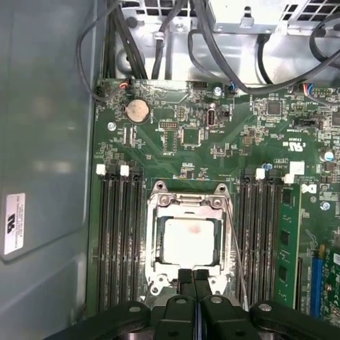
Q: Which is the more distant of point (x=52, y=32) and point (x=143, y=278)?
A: point (x=143, y=278)
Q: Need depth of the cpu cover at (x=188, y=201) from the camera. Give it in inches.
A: 9.7
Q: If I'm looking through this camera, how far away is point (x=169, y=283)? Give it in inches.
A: 9.7
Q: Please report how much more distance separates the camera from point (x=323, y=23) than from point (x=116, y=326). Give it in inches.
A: 6.2
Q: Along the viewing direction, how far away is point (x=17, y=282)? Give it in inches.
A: 6.0
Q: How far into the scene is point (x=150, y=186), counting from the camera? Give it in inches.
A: 10.0
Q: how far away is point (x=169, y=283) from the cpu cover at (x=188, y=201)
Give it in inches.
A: 2.9
